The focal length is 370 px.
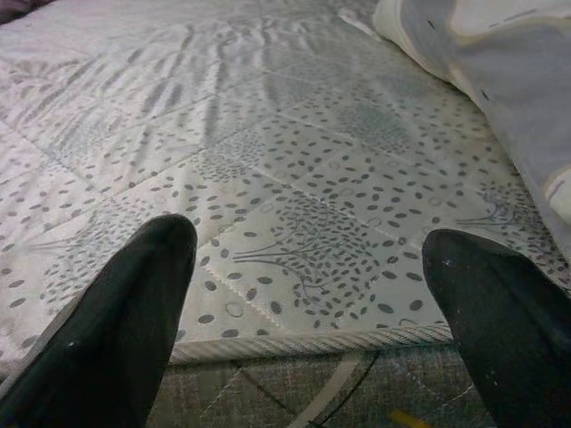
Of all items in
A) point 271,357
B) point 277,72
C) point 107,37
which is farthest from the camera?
point 107,37

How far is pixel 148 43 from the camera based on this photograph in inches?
26.25

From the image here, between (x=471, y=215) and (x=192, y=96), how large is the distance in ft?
1.149

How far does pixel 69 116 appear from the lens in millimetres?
427

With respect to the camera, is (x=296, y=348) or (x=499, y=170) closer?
(x=296, y=348)

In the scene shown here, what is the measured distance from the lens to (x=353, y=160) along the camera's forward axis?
32.8 centimetres

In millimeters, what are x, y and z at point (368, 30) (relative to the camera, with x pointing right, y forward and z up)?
(151, 672, 339)

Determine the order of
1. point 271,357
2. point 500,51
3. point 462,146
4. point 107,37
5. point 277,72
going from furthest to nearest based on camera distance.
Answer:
point 107,37 > point 277,72 > point 462,146 > point 500,51 > point 271,357

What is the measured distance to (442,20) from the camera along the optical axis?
0.399m

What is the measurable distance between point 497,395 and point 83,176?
34.5cm

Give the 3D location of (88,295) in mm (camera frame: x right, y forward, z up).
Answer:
(-36, 66, -15)

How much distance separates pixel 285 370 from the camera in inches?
7.41

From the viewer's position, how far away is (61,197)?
0.989 feet

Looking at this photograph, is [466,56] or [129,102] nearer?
[466,56]

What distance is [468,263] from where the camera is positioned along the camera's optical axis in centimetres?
8.1

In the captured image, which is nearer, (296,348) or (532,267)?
(532,267)

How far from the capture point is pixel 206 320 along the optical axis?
20.4 cm

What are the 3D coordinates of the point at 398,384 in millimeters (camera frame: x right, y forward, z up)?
(59, 191, -91)

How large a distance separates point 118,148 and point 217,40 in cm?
38.9

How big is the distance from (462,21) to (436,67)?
106 mm

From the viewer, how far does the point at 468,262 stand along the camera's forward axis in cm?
8.1

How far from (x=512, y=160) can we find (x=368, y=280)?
0.174 metres

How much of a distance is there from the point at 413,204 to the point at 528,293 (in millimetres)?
219
